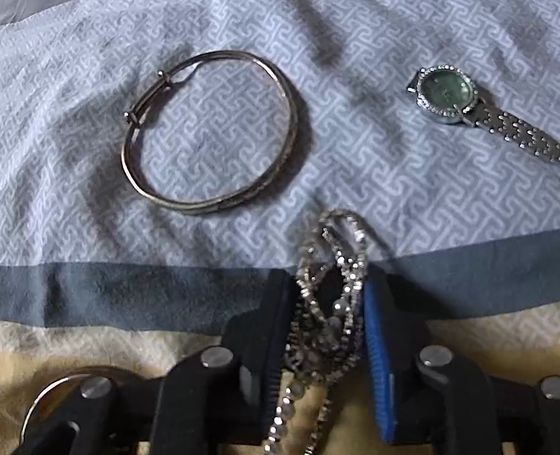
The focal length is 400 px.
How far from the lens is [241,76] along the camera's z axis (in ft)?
0.491

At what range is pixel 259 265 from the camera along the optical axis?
0.401 ft

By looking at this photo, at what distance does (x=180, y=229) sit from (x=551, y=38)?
17.6 cm

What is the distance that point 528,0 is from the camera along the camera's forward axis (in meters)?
0.143

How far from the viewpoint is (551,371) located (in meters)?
0.092

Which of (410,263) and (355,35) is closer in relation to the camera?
(410,263)

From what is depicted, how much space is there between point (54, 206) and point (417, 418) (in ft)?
0.469

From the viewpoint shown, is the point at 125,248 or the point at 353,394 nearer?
the point at 353,394

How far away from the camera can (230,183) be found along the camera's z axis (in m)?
0.134

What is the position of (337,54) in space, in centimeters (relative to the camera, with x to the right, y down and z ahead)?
(2.2, -6.8, 14.6)

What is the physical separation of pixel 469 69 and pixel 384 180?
0.062 m

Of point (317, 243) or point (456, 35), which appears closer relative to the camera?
point (317, 243)

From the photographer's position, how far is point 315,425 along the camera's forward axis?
102 mm

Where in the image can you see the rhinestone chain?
(327,305)

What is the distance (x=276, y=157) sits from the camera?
0.438 ft

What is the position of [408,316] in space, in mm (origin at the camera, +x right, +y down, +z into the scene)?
(31, 22, 93)

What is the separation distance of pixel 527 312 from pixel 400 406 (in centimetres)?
5.8

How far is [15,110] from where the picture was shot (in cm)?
17.1
